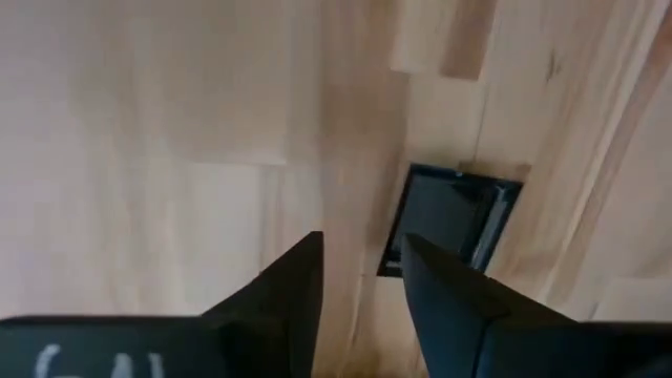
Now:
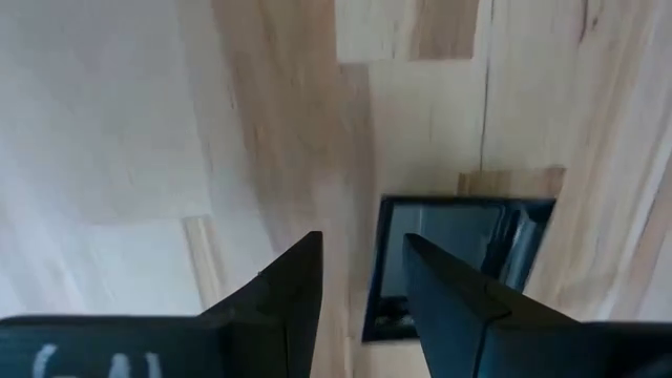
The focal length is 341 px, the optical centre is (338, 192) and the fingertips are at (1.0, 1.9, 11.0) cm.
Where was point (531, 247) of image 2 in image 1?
[502, 219]
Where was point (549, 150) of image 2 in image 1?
[522, 151]
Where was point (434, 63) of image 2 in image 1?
[453, 80]
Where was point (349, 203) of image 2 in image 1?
[381, 168]
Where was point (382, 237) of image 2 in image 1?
[403, 197]
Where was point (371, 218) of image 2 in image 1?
[396, 181]
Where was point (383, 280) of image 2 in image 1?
[396, 234]
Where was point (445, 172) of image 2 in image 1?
[451, 156]
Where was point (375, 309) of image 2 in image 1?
[387, 255]
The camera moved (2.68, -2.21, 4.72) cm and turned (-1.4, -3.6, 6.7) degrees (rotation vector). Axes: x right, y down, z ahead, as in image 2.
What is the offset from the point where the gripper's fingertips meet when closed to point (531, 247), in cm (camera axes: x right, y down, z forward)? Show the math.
In image 1: (502, 219)
Lens distortion: small
Without the rotation = (502, 219) rotated by (1.4, 3.6, -6.7) degrees = (531, 190)
Parallax in y = 190 − 247 = -57 px
Pixels from centre = 190 − 192 = -2 px
Depth = (focal length × move down − pixels from centre × move ahead) / parallax = (341 × (-2.21) − (-2) × 4.72) / (-57) = (-753.61 − (-9.44)) / (-57) = -744.17 / (-57) = 13.1 cm
Right of the camera = (x − centre x) × depth / focal length = (531 − 338) × 13.1 / 341 = 7.4 cm
Down from the camera = (y − centre y) × depth / focal length = (247 − 192) × 13.1 / 341 = 2.1 cm
From the fingertips = (right, down, depth) − fingertips = (7.4, 2.1, 13.1) − (1.0, 1.9, 11.0) = (6.4, 0.2, 2.1) cm
If I closed now, would that point be between the fingertips? no
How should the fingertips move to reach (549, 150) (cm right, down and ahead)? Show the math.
In image 1: (522, 151)
Lens distortion: small
Without the rotation = (522, 151) rotated by (1.4, 3.6, -6.7) degrees = (545, 117)
Parallax in y = 117 − 150 = -33 px
Pixels from centre = 117 − 192 = -75 px
Depth = (focal length × move down − pixels from centre × move ahead) / parallax = (341 × (-2.21) − (-75) × 4.72) / (-33) = (-753.61 − (-354)) / (-33) = -399.61 / (-33) = 12.1 cm
Right of the camera = (x − centre x) × depth / focal length = (549 − 338) × 12.1 / 341 = 7.5 cm
Down from the camera = (y − centre y) × depth / focal length = (150 − 192) × 12.1 / 341 = -1.5 cm
From the fingertips = (right, down, depth) − fingertips = (7.5, -1.5, 12.1) − (1.0, 1.9, 11.0) = (6.5, -3.4, 1.1) cm
If I closed now, would that point be between the fingertips? no
